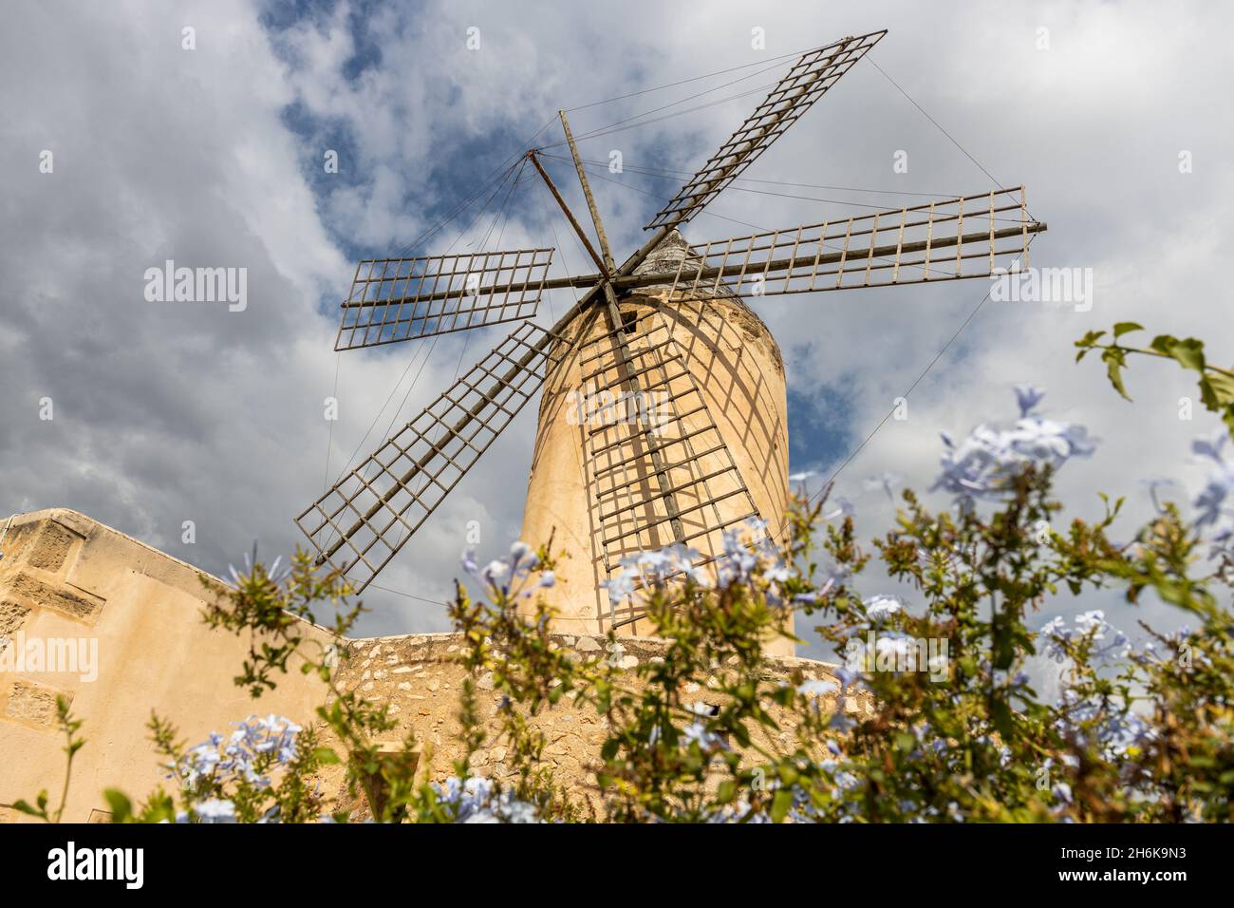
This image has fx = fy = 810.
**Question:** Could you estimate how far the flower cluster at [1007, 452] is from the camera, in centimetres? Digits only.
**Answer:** 49.9

